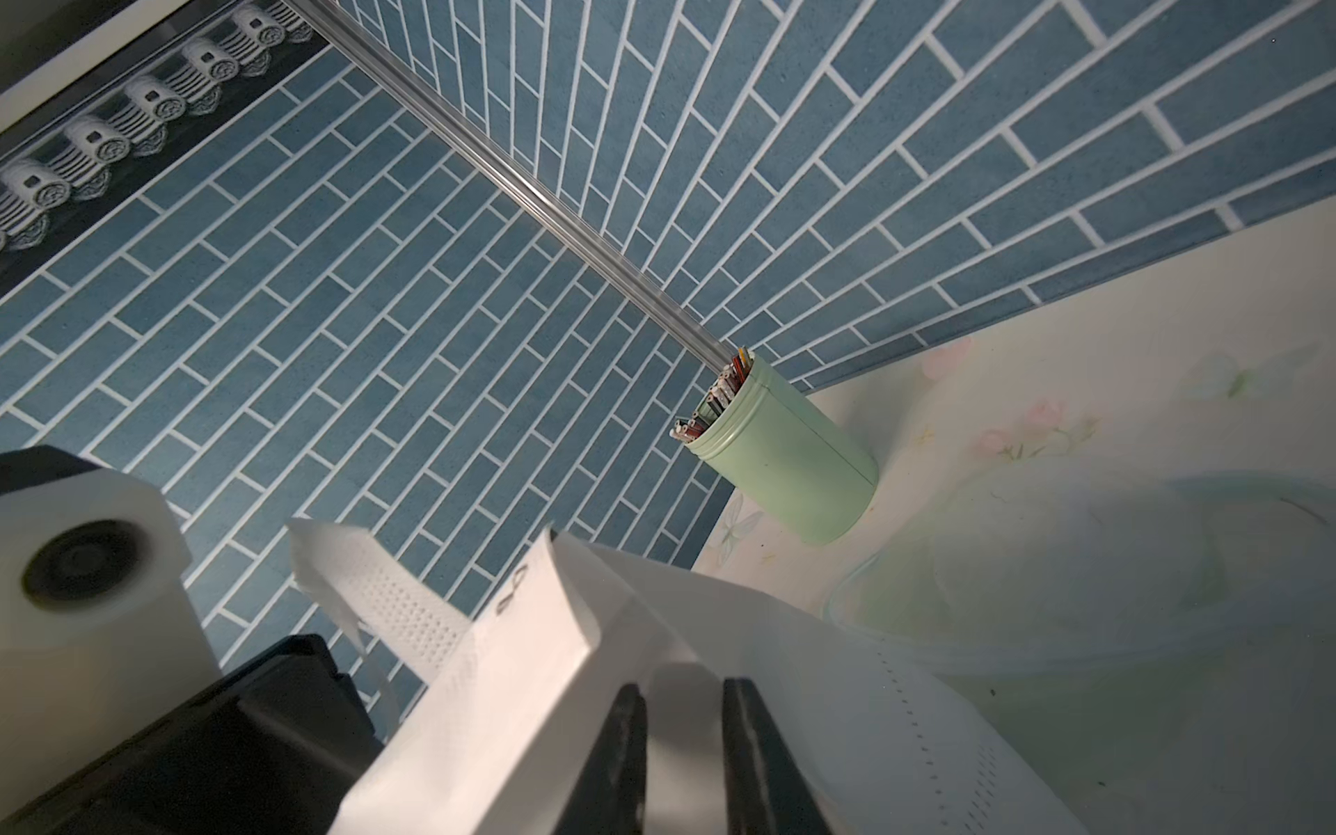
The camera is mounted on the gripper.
width of the green pencil holder at pixel (772, 444)? Give it in meters. A rough figure will do. 0.10 m
How long is the green pencil holder at pixel (772, 444), as best you can tell? Give it in meters. A rough figure will do. 0.16 m
For this image, determine the depth of the green pencil holder at pixel (772, 444). Give it in meters. A rough figure will do. 0.42 m
